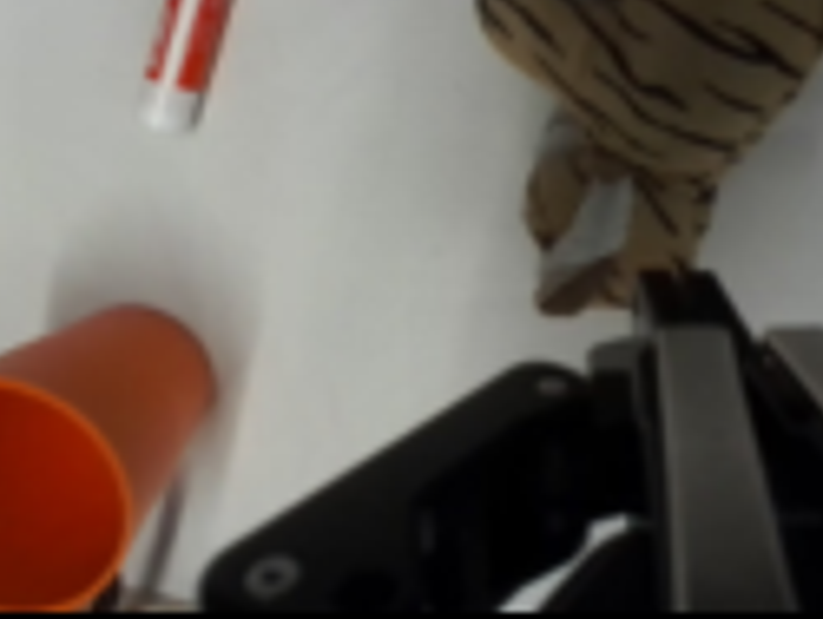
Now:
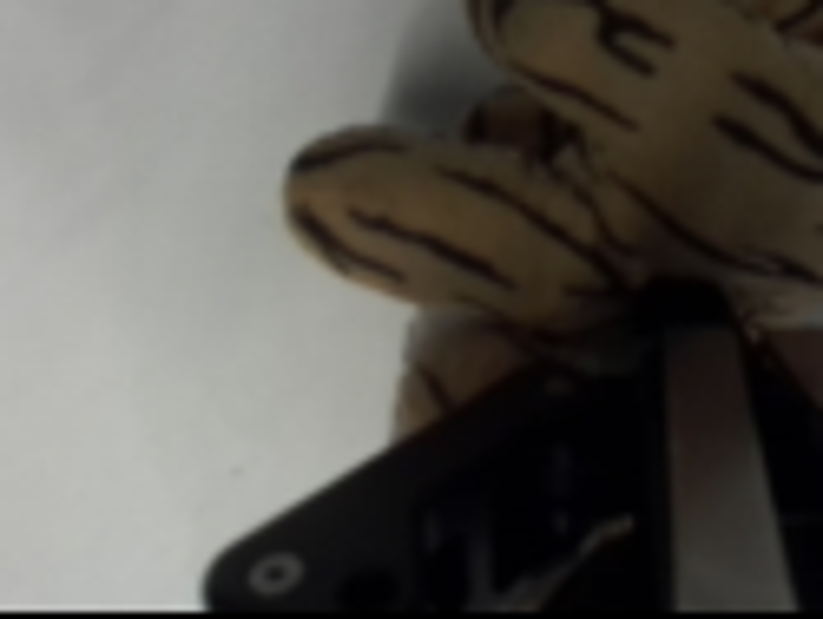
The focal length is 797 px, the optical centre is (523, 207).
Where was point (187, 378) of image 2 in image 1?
[407, 188]
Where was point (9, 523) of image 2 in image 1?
[295, 285]
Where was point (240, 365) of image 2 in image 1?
[440, 178]
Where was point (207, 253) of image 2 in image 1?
[419, 106]
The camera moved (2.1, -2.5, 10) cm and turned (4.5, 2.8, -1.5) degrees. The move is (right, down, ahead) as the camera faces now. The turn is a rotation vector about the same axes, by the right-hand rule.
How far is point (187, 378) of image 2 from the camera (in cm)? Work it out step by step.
In image 1: (407, 188)
Lens distortion: small
Corrected for the turn = (407, 188) rotated by (-4.5, -2.8, 1.5) degrees = (366, 247)
Disparity in x = 366 - 187 = 179 px
Pixels from centre = 366 - 523 = -157 px
Depth = (focal length · move right - pixels from centre · move ahead) / disparity = (797 · 2.1 - (-157) · 10) / 179 = (1673.7 - (-1570)) / 179 = 3243.7 / 179 = 18.1 cm
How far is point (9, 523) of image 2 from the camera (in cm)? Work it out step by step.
In image 1: (295, 285)
Lens distortion: small
Corrected for the turn = (295, 285) rotated by (-4.5, -2.8, 1.5) degrees = (247, 344)
Disparity in x = 247 - 9 = 238 px
Pixels from centre = 247 - 523 = -276 px
Depth = (focal length · move right - pixels from centre · move ahead) / disparity = (797 · 2.1 - (-276) · 10) / 238 = (1673.7 - (-2760)) / 238 = 4433.7 / 238 = 18.6 cm
